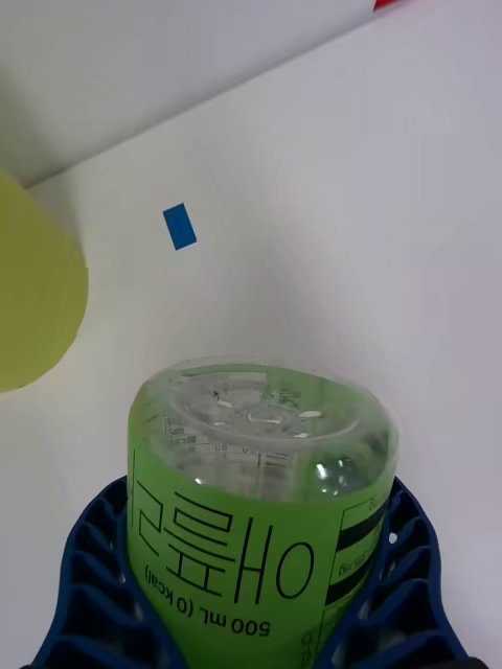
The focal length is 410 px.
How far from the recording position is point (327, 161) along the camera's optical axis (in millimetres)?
325

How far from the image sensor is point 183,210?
336 millimetres

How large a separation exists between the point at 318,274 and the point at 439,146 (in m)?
0.14

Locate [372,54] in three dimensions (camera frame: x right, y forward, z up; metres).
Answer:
(0.106, 0.341, 0.238)

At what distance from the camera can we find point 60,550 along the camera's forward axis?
0.29 meters

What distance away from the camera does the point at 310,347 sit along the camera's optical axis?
29.4 cm

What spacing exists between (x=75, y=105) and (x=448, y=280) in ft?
1.03

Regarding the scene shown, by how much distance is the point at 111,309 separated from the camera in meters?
0.33

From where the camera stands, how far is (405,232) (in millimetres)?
302

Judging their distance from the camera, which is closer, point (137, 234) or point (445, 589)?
point (445, 589)

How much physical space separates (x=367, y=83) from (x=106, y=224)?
9.70 inches

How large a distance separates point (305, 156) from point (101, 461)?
0.930 ft

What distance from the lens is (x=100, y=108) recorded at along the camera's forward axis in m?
0.33

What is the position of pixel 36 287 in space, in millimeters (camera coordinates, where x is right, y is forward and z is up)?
(-138, 268, 33)

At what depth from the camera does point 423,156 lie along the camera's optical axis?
313 mm

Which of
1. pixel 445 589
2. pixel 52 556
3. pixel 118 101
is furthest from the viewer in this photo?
pixel 118 101

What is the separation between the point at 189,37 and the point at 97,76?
2.98 inches

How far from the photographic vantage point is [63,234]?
321mm

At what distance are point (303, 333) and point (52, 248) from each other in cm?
18.8

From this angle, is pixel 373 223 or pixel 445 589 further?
pixel 373 223

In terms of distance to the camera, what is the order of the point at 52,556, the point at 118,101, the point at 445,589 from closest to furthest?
the point at 445,589
the point at 52,556
the point at 118,101

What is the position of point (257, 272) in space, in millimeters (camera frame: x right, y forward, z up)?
(8, 313, 50)

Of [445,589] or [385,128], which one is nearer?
[445,589]
